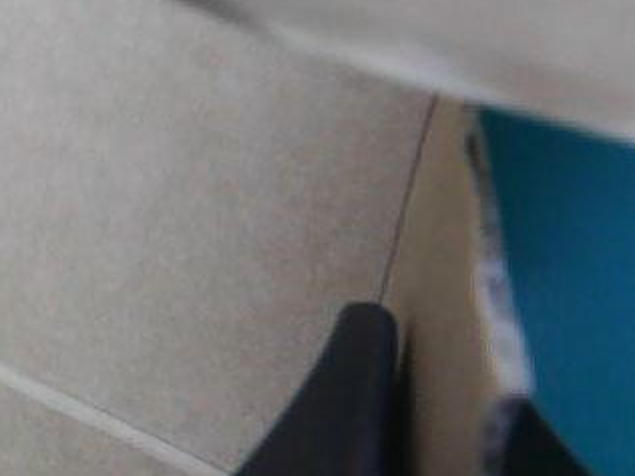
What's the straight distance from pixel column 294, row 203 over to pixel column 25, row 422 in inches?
Around 3.1 inches.
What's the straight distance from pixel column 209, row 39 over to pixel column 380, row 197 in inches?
Around 1.8 inches.
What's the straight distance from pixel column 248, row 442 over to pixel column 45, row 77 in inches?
Around 3.3 inches.
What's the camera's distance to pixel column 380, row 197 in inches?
Its depth is about 7.6 inches.
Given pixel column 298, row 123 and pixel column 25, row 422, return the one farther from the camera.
Pixel column 25, row 422 is more distant.
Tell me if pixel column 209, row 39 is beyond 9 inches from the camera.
No
